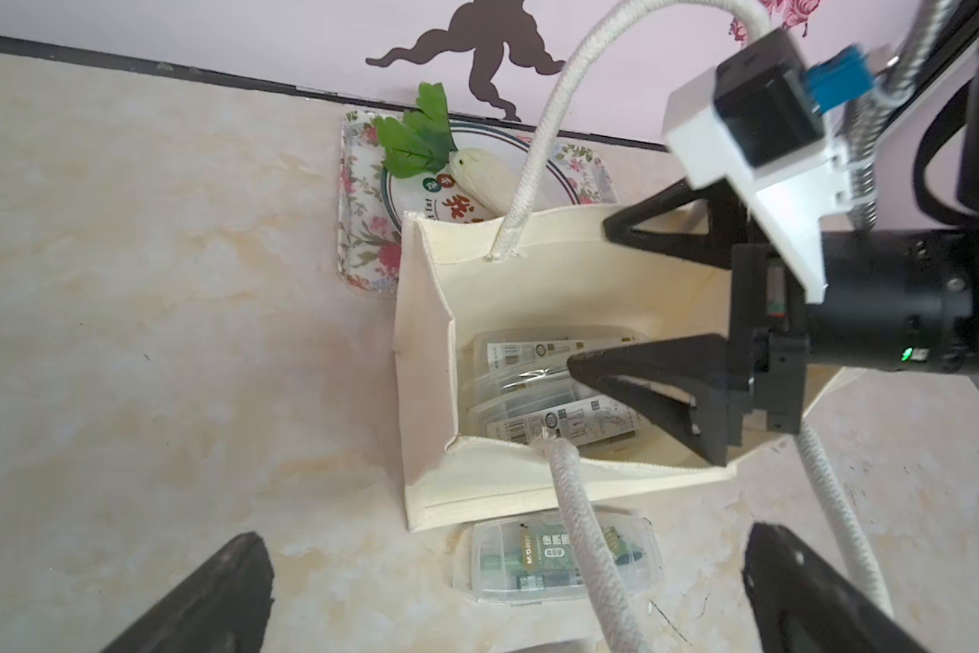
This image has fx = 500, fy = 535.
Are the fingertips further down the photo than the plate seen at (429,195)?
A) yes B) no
A
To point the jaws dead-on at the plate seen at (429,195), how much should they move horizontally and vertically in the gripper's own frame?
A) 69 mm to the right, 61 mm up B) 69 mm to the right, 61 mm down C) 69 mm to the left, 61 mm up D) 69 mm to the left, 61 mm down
D
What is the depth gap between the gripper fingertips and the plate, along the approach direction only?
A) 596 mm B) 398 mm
B
